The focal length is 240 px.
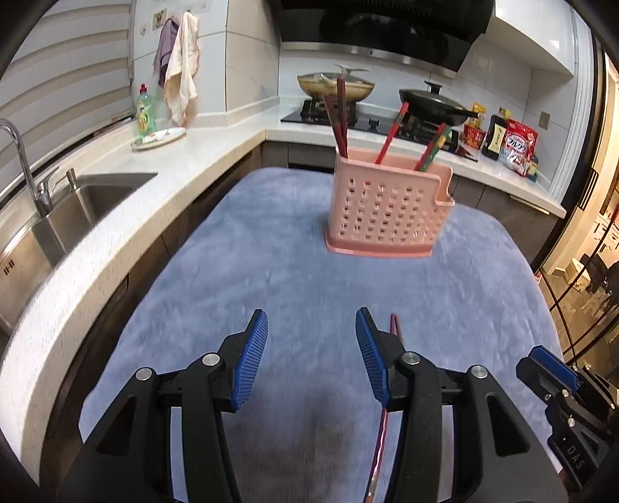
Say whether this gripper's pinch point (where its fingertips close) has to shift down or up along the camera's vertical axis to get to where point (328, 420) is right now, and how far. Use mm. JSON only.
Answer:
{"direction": "down", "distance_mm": 129}

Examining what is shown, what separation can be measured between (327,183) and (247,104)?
59.1 centimetres

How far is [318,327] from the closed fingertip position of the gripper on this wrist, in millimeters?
145

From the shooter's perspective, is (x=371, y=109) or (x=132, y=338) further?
(x=371, y=109)

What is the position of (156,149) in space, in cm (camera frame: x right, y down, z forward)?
(-46.2, -30.3, 55.7)

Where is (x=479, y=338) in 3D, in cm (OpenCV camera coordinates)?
(23.7, 12.2, 25.6)

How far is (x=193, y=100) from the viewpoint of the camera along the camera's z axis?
0.643 meters

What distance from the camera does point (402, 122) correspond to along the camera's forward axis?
0.945m

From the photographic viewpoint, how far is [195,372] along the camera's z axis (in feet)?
0.221

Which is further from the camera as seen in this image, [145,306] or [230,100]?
[230,100]

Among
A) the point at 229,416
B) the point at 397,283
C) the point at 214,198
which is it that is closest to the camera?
the point at 229,416

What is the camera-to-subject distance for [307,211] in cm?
43.7

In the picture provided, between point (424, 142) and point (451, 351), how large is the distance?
77.4 centimetres

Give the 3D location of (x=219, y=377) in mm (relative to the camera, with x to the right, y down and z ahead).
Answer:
(-32, 43, 70)

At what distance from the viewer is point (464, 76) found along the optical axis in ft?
2.633

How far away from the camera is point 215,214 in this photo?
0.412 metres

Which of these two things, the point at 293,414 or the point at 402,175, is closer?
the point at 293,414

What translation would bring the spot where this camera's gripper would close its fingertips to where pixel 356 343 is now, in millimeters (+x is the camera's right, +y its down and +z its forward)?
(53, 70, 122)

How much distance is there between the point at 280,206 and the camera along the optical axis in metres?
0.445

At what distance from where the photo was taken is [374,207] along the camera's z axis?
1.007ft

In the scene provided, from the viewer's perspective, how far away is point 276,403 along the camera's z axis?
0.197 meters

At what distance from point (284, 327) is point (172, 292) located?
0.522 feet

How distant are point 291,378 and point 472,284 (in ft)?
1.047

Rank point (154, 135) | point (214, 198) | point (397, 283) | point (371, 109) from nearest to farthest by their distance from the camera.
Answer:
point (397, 283), point (214, 198), point (154, 135), point (371, 109)

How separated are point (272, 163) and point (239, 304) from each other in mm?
627

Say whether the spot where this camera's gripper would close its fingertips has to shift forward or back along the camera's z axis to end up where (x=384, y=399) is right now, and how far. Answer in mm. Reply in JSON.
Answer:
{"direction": "back", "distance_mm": 66}

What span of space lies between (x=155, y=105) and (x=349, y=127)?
0.762 m
